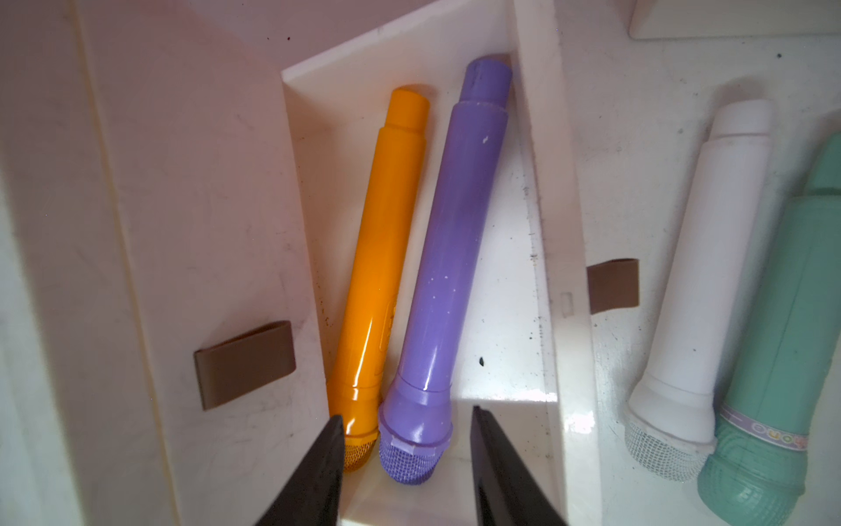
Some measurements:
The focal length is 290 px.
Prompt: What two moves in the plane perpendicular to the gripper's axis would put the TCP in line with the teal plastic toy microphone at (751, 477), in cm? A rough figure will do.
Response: It's 22 centimeters right and 11 centimeters down in the gripper's frame.

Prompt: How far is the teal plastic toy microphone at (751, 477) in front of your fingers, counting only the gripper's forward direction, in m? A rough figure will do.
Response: Around 0.05 meters forward.

